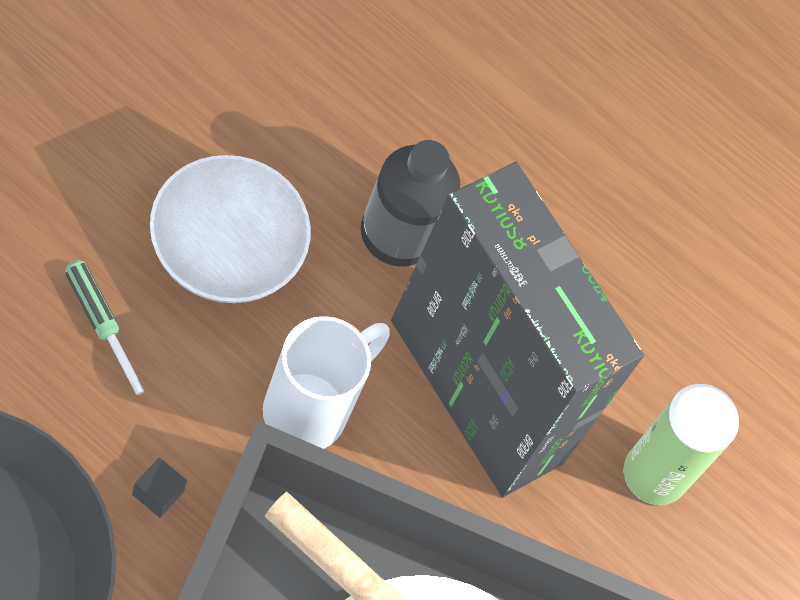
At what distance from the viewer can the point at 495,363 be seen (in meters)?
1.662

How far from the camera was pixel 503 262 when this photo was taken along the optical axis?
5.211ft

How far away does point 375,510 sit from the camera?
5.607 ft

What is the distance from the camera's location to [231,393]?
1.763 meters

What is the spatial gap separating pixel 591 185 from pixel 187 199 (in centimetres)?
33.6

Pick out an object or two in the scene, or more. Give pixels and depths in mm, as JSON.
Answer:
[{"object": "cube", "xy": [159, 487], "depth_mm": 1694}, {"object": "can", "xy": [681, 444], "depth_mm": 1675}]

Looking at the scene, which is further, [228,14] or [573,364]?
[228,14]

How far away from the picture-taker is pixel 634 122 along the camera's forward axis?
1922 millimetres

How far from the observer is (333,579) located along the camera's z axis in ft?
5.503

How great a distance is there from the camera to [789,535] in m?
1.800

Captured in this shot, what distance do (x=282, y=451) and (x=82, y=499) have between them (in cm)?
15.0

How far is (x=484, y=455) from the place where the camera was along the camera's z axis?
1.761m

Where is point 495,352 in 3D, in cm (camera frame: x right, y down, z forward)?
(6.9, 3.8, 165.3)

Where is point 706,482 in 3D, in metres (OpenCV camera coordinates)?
(0.241, 0.143, 1.805)

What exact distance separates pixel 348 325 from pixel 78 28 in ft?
1.231

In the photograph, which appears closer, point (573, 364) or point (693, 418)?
point (573, 364)

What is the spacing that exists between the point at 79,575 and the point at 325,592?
183 mm

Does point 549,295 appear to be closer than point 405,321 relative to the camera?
Yes
